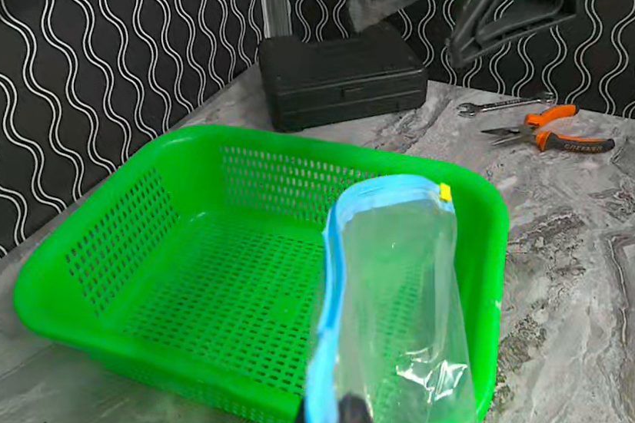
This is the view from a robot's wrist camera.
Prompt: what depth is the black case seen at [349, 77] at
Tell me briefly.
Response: The black case seen at [349, 77] lies at roughly 735 mm from the camera.

